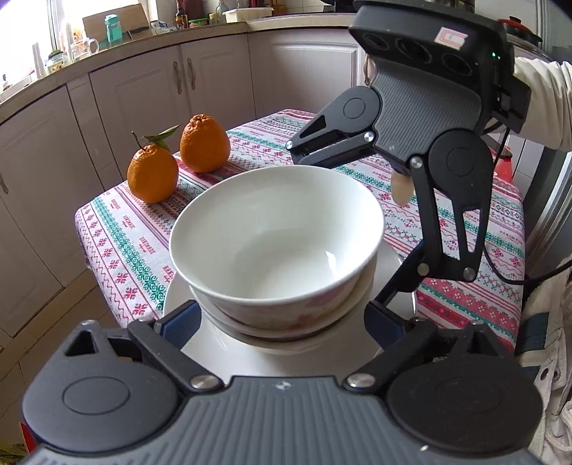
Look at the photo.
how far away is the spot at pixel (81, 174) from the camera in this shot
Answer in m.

Looks like 0.724 meters.

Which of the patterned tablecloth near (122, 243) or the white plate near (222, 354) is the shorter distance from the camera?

Closer: the white plate

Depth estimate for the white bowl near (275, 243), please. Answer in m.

It's roughly 0.171 meters from the lens.

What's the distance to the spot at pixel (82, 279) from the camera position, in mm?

Approximately 859 millimeters.

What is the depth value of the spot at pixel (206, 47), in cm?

About 86.5 centimeters.

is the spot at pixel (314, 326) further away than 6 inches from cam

nope

